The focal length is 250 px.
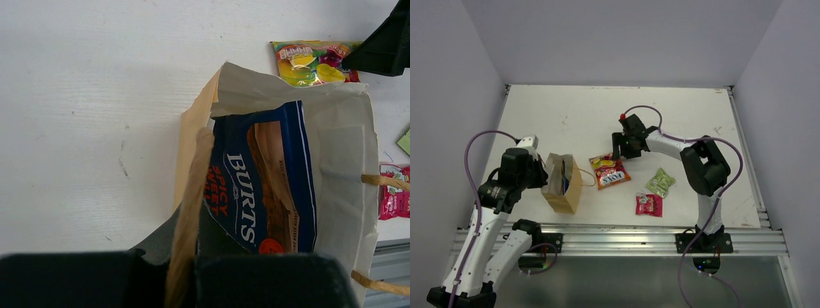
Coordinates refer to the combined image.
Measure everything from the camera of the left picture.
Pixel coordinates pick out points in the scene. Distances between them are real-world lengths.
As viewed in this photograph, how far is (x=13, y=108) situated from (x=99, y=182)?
0.393 ft

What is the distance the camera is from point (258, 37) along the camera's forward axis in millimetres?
330

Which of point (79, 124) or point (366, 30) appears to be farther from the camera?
point (366, 30)

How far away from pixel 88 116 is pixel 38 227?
0.138 meters

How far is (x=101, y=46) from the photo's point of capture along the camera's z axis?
0.285 metres

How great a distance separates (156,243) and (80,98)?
0.839ft

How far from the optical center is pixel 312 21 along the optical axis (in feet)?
1.141

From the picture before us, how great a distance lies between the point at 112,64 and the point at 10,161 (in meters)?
0.154

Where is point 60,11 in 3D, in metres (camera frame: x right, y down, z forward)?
(-0.165, -0.160, 0.274)

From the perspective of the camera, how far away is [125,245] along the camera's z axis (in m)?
0.301

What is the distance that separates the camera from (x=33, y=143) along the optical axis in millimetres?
273

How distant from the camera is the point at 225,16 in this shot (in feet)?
1.045

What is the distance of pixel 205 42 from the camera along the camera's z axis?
0.314 m

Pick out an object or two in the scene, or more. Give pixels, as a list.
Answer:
- tan paper bag [346,147]

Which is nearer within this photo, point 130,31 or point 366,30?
point 130,31

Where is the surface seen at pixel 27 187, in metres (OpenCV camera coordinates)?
(-0.202, 0.035, 0.274)

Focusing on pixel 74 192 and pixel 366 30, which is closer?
pixel 74 192

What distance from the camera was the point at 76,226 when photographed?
0.288 meters
